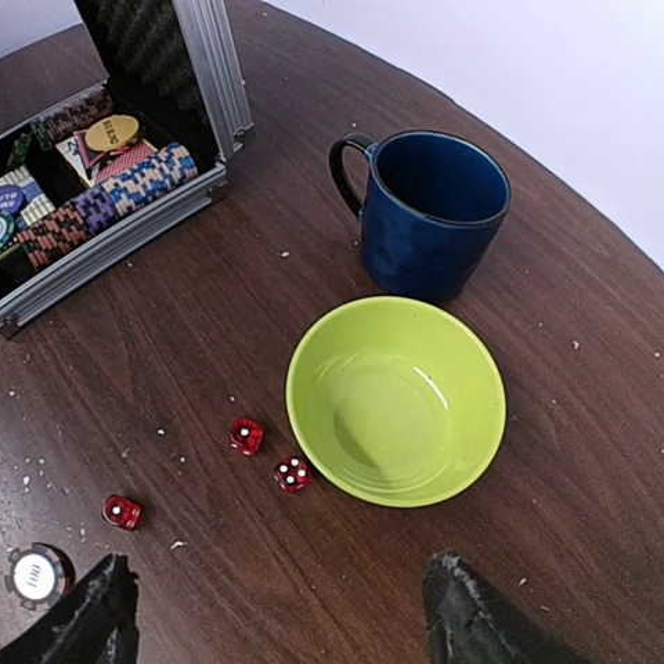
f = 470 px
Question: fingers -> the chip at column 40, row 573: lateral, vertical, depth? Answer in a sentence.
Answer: Relative to the gripper's fingertips, the chip at column 40, row 573 is positioned 0.131 m left, 0.124 m down and 0.079 m forward.

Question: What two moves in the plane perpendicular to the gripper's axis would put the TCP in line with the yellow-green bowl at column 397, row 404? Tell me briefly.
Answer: The gripper should go 0.068 m right and 0.056 m down.

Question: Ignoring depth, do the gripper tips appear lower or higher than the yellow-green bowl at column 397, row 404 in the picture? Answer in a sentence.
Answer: In the picture, the gripper tips appear lower than the yellow-green bowl at column 397, row 404.

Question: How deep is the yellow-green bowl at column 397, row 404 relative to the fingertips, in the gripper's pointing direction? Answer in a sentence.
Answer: In the pointing direction, the distance still to close between the jaws and the yellow-green bowl at column 397, row 404 is 0.157 m.

